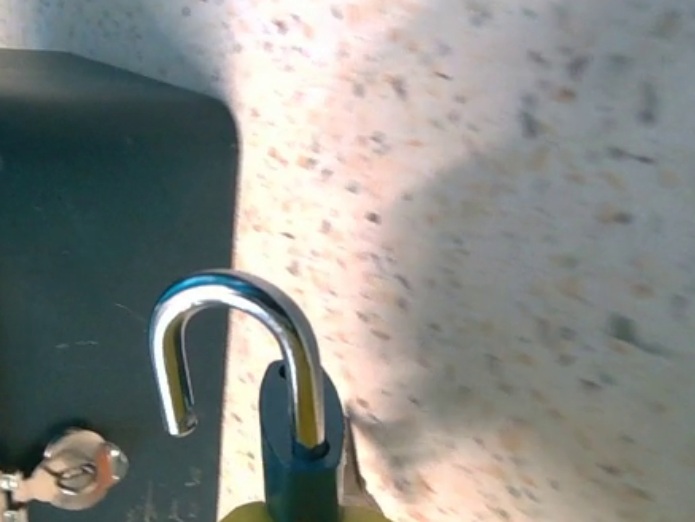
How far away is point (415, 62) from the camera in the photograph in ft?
0.34

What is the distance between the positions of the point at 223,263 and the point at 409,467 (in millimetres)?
67

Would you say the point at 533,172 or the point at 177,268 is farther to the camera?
the point at 177,268

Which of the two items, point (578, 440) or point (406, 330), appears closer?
point (578, 440)

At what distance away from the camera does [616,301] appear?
84 millimetres

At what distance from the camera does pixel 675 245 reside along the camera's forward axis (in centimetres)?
7.8

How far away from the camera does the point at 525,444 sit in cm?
9.7

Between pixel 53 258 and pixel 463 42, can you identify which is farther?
pixel 53 258

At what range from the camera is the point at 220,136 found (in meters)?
0.14

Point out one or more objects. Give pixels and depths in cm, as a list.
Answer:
- padlock (301, 454): 8.0 cm

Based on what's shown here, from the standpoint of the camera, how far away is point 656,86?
0.255 feet

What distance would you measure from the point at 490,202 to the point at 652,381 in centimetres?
3.4

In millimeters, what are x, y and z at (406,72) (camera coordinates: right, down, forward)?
(9, -31, 106)

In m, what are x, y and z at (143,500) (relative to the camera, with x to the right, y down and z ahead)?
(-0.054, 0.063, 0.156)

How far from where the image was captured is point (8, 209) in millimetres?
110

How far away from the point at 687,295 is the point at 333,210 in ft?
0.22

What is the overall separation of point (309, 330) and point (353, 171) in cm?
4.7

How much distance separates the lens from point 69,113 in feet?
0.39
